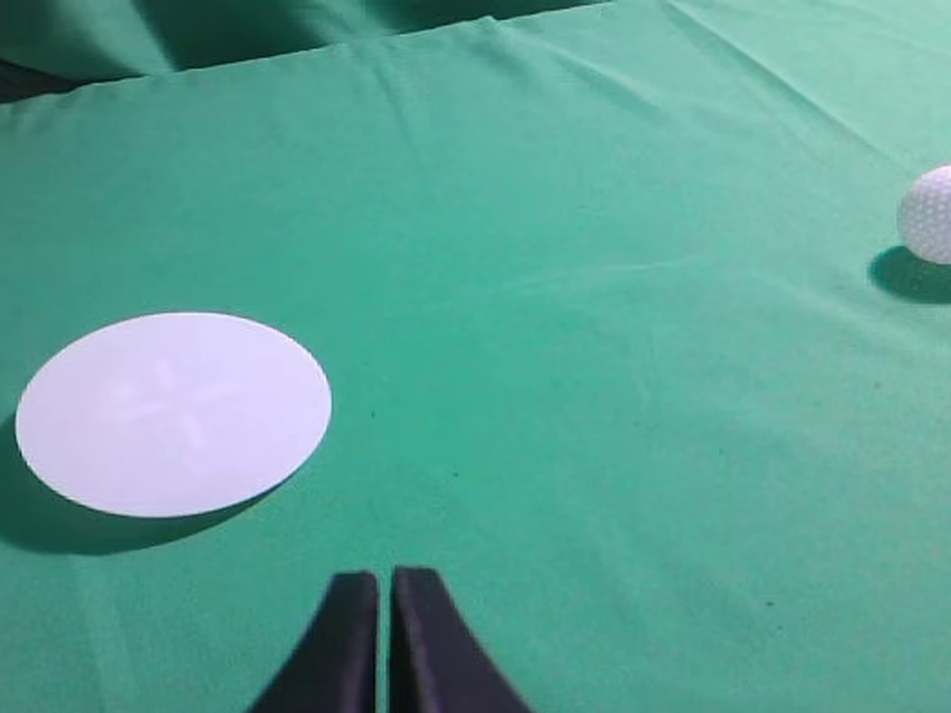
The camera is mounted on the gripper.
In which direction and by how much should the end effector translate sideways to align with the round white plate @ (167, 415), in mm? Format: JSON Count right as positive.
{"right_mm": -82}
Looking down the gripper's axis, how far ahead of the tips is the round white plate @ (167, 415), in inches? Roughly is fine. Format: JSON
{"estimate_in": 8}
